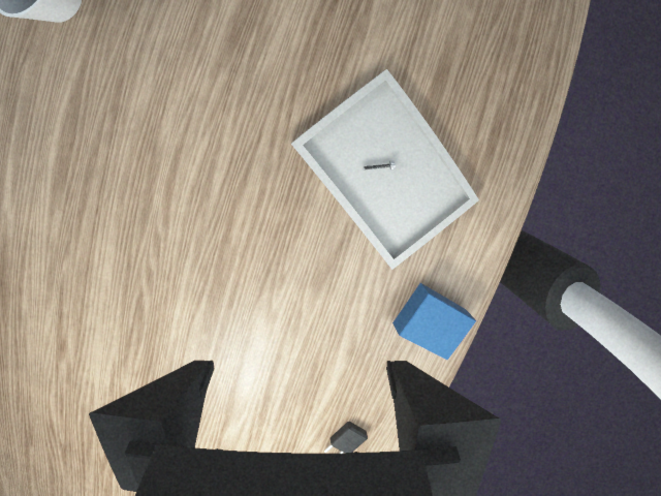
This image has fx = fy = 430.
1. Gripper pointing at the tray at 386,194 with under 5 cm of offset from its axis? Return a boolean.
false
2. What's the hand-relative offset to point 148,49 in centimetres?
left 16.8 cm, up 14.8 cm, forward 29.5 cm
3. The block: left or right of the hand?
right
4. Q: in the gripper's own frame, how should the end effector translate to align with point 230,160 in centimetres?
left 8.4 cm, up 2.9 cm
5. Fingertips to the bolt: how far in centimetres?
30.7 cm
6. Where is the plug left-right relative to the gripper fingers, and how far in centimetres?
right 4.3 cm
